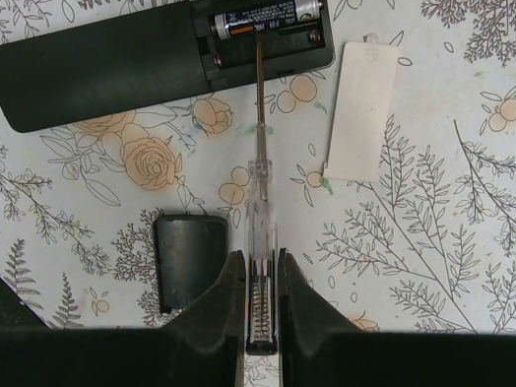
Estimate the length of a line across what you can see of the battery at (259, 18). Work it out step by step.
Actual size ~ 4.5 cm
Edge pixels: (212, 30), (321, 4)
Apparent size = sqrt((321 - 212)**2 + (30 - 4)**2) = 112 px
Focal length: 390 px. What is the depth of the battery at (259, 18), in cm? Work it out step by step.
Depth = focal length * actual size / apparent size = 390 * 4.5 / 112 = 15.7 cm
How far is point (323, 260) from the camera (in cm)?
20.3
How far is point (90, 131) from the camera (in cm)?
18.7
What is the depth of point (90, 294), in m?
0.217
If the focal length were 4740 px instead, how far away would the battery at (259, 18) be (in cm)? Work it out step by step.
Depth = focal length * actual size / apparent size = 4740 * 4.5 / 112 = 190.4 cm
